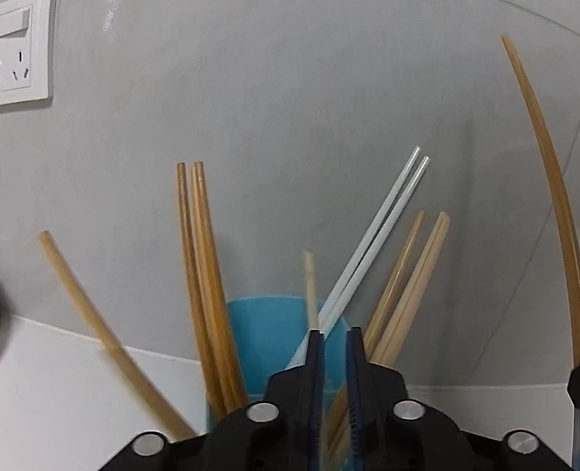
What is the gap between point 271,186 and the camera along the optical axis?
239mm

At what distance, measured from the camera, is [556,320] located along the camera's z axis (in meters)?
0.270

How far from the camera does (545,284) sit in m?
0.253

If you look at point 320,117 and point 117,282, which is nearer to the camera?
point 320,117

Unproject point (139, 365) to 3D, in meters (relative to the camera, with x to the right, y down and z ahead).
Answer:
(-0.147, 0.122, 0.317)

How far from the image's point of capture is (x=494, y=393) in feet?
1.025

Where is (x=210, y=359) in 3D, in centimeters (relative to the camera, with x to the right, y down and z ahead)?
(-3.8, 5.7, 16.1)

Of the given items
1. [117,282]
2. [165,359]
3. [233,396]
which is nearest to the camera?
[233,396]

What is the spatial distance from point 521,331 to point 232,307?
257 millimetres

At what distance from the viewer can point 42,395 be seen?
26.4cm

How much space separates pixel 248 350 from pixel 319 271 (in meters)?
0.077

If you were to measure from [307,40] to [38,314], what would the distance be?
374 millimetres

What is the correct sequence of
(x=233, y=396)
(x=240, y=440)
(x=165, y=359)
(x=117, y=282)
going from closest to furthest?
(x=240, y=440) < (x=233, y=396) < (x=117, y=282) < (x=165, y=359)

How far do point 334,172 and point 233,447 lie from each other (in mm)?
188

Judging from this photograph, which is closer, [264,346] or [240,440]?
[240,440]

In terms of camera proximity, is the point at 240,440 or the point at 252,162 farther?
the point at 252,162

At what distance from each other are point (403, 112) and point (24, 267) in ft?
1.197

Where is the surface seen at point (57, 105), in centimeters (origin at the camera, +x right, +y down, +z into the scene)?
(-17.5, -9.7, 22.1)

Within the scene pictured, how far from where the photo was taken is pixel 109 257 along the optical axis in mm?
280

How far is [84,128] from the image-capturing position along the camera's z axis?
22.9cm

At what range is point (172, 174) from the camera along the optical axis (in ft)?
0.790

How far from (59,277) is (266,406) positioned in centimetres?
30.4

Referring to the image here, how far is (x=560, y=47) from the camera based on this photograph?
168 mm
